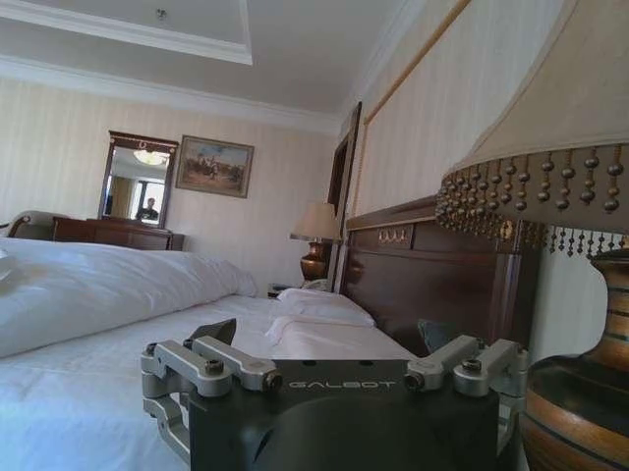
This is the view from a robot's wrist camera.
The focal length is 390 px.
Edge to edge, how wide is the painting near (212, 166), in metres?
approximately 0.79m
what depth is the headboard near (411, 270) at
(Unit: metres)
approximately 1.46m
